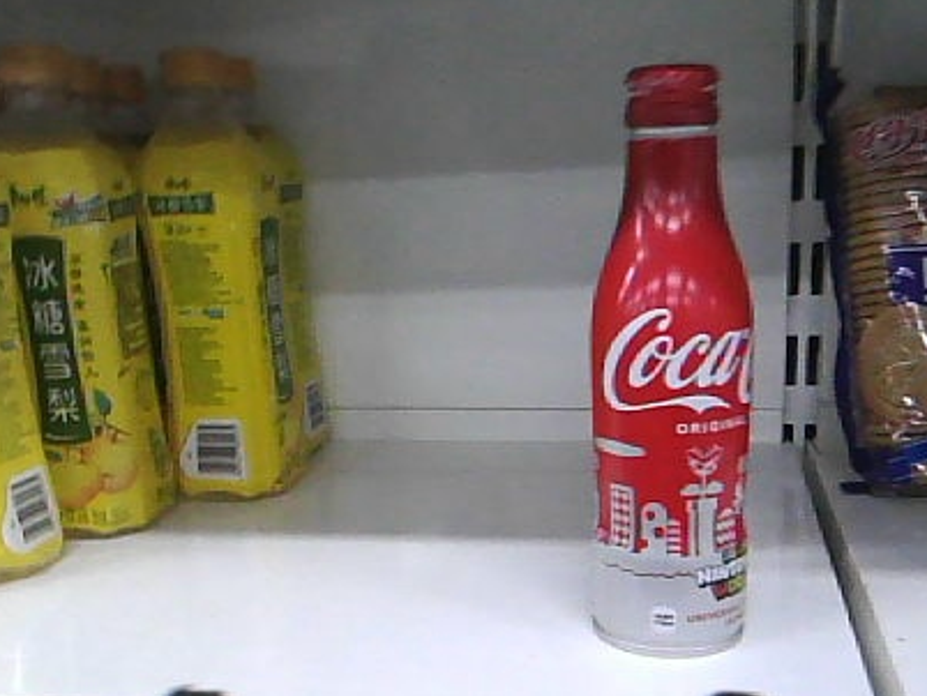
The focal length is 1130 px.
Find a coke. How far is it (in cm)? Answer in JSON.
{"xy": [669, 365], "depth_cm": 35.0}
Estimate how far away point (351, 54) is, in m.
0.616
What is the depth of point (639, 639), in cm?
37.0
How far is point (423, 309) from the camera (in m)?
0.648
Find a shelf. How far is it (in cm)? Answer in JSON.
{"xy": [420, 595], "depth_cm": 42.3}
